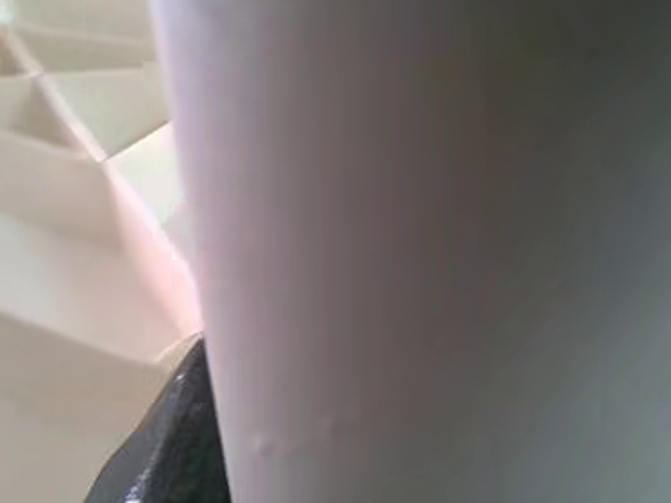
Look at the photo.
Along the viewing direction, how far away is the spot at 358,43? 45 mm
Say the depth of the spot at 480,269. 48 mm
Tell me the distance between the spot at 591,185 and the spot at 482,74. 10 mm
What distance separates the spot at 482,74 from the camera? 43 mm
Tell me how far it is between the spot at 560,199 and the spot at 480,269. 7 mm
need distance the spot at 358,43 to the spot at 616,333 26 mm
